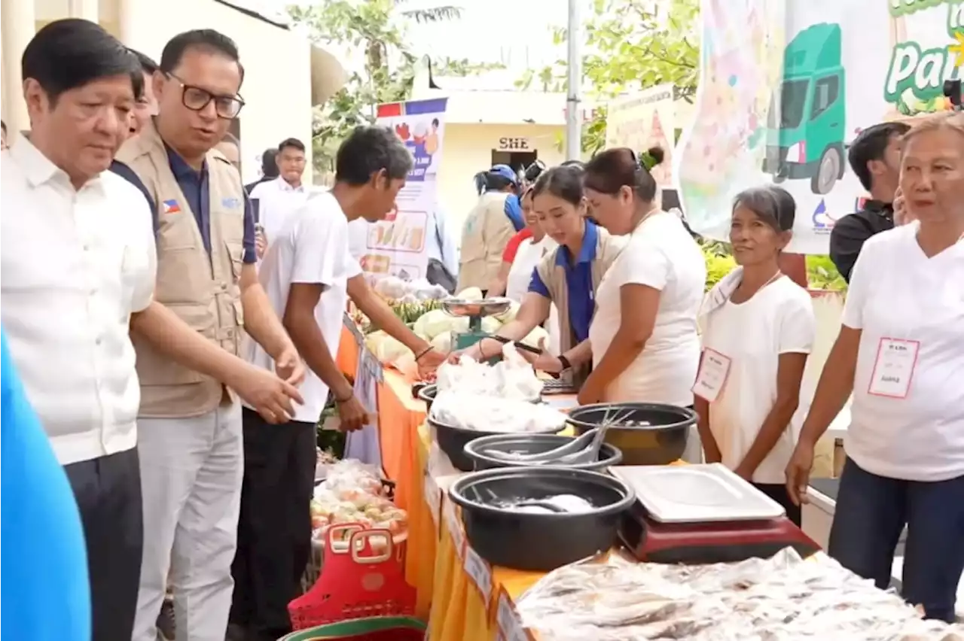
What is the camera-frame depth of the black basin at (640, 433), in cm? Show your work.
Edge pixels: (569, 421), (695, 421)
Actual span across the line of sight ~ 26.1 cm
Span in the image = 695 - 569 = 126 px
Focal length ~ 900 px
Distance from the camera = focal length * actual span / span in the image = 900 * 26.1 / 126 = 186.4 cm
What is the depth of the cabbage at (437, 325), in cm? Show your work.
Edge pixels: (416, 333), (468, 316)
Actual span across the line of sight ~ 22.2 cm
Span in the image = sqrt((468 - 416)**2 + (333 - 316)**2) = 55 px
Distance from the camera = focal length * actual span / span in the image = 900 * 22.2 / 55 = 363.3 cm
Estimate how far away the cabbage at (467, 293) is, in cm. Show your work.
Edge pixels: (455, 295), (482, 293)
Actual span across the line of sight ~ 12.9 cm
Span in the image = sqrt((482 - 455)**2 + (295 - 293)**2) = 27 px
Distance from the camera = focal length * actual span / span in the image = 900 * 12.9 / 27 = 430.0 cm
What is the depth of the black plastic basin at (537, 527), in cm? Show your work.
Edge pixels: (450, 497), (634, 497)
Actual span across the line of sight ~ 28.2 cm
Span in the image = 634 - 450 = 184 px
Distance from the camera = focal length * actual span / span in the image = 900 * 28.2 / 184 = 137.9 cm
